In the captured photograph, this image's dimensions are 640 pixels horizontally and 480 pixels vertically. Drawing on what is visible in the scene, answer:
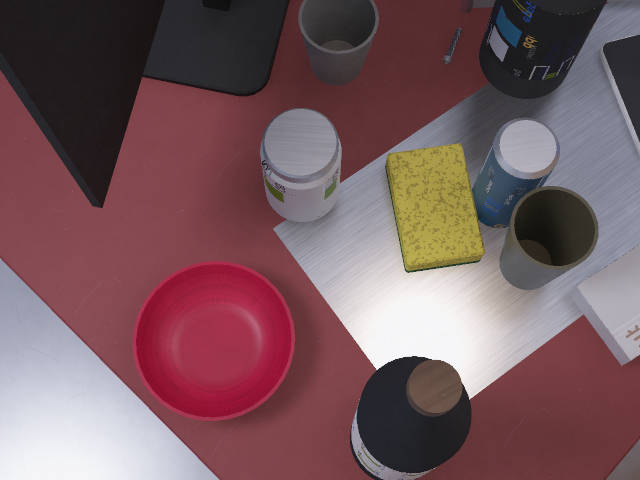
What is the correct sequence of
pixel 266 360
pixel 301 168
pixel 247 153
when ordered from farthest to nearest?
pixel 247 153
pixel 266 360
pixel 301 168

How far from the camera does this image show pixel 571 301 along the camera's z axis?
2.813 feet

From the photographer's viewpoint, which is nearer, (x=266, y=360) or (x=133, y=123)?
(x=266, y=360)

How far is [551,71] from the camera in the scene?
86.5 cm

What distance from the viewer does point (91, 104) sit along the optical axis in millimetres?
668

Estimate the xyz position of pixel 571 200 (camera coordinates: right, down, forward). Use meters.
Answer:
(0.206, -0.032, 0.781)

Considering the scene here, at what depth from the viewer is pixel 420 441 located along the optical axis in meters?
0.603

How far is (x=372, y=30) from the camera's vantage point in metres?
0.857

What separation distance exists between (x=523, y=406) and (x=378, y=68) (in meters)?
0.347

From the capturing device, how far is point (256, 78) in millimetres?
911

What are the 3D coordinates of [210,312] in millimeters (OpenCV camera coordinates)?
(-97, 64, 849)

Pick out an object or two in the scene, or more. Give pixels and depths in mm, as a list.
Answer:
- cup [338,34]: 922 mm
- sponge [434,208]: 854 mm

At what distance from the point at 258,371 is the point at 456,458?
185 mm

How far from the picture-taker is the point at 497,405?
2.723 ft

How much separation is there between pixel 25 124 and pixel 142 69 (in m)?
0.192

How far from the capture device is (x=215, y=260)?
86.8 centimetres

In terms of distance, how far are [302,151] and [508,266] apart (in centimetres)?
20.6

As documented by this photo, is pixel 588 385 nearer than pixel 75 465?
Yes
